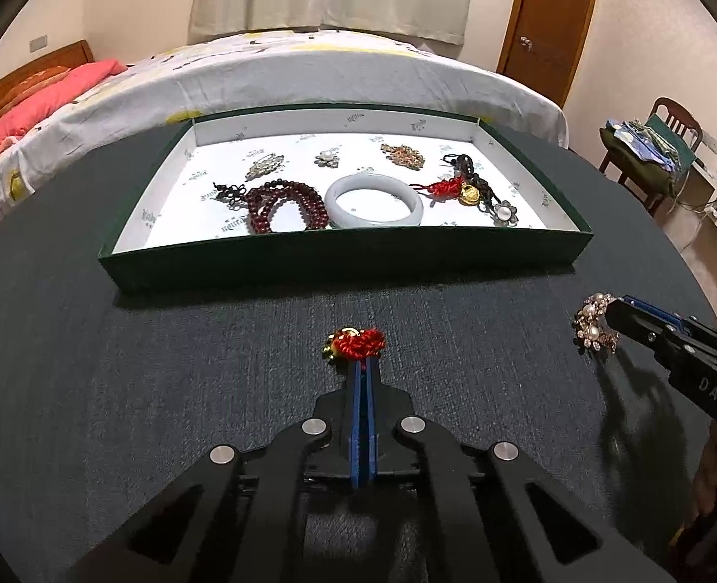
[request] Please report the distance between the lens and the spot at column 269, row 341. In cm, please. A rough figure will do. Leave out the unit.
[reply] 14
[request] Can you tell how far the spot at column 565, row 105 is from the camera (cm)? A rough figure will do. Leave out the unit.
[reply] 173
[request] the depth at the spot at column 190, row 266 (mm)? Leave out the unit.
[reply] 133
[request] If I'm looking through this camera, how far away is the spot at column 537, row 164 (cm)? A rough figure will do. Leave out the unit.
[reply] 34
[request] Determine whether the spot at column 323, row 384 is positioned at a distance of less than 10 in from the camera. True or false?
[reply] true
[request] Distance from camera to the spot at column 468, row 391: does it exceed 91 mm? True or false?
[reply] true
